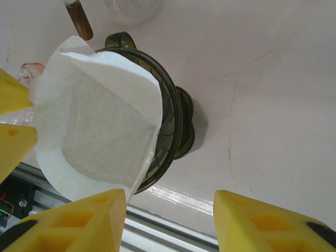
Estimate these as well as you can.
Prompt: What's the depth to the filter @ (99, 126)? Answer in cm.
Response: approx. 16 centimetres

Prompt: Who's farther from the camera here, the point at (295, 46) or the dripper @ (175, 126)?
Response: the point at (295, 46)

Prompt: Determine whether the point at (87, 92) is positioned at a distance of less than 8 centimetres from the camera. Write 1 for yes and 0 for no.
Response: 0

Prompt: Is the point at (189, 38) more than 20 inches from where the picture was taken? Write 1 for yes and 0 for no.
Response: 0

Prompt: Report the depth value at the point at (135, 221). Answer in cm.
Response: approx. 32 centimetres

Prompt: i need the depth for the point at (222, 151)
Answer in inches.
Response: approx. 11 inches

